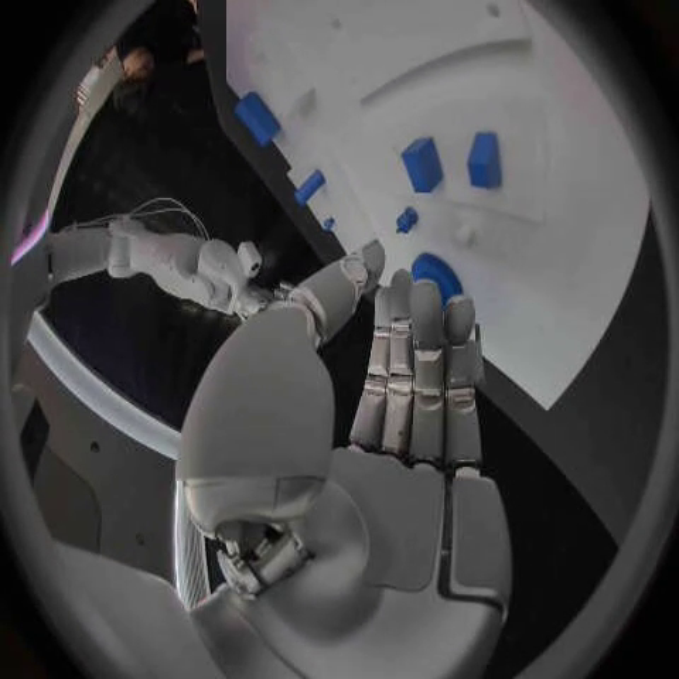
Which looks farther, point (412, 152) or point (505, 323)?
point (505, 323)

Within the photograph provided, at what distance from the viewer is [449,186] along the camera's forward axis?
88mm

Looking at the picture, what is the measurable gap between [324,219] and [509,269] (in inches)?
10.78

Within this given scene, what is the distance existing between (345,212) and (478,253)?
6.77 inches

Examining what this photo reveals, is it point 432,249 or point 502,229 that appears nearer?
point 502,229

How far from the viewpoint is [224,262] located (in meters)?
0.30

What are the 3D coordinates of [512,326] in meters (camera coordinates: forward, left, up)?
(0.123, -0.144, 0.008)

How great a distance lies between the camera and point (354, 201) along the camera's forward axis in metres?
0.20

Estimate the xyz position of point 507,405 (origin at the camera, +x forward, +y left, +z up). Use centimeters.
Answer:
(21.9, -25.1, -8.2)

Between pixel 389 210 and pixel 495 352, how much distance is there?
162 mm

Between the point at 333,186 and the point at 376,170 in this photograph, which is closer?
the point at 376,170

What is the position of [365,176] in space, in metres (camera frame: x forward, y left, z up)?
(0.151, -0.021, 0.120)

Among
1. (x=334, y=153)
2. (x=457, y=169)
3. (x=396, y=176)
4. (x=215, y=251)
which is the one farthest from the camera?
(x=215, y=251)

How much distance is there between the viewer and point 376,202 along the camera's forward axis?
0.564ft

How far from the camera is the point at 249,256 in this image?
0.31 meters

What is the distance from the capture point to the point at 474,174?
0.185ft

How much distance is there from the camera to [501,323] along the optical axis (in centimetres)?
13.3

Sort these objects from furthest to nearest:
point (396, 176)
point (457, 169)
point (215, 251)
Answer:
point (215, 251), point (396, 176), point (457, 169)

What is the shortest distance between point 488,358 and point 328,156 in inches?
9.86

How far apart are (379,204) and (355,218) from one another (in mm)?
61

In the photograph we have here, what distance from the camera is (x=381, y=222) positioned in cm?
19.6

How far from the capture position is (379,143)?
0.354 ft

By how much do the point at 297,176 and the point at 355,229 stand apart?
0.381 ft
